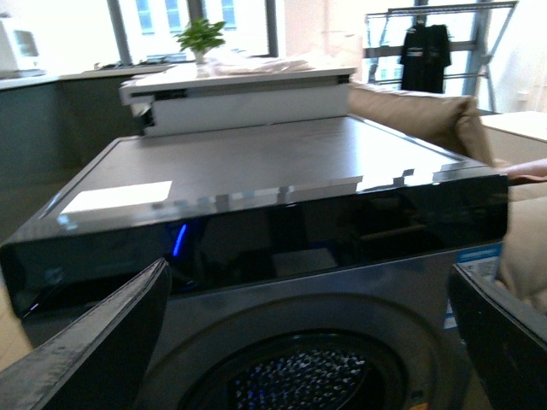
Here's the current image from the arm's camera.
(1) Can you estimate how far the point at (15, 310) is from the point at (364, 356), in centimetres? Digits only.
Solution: 44.0
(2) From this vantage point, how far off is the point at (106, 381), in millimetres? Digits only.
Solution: 70
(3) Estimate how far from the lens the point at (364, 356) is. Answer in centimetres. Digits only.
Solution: 50.3
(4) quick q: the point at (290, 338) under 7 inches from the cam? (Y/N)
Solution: N.
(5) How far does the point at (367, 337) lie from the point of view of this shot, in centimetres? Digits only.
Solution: 46.9
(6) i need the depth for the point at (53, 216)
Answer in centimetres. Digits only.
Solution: 37.4
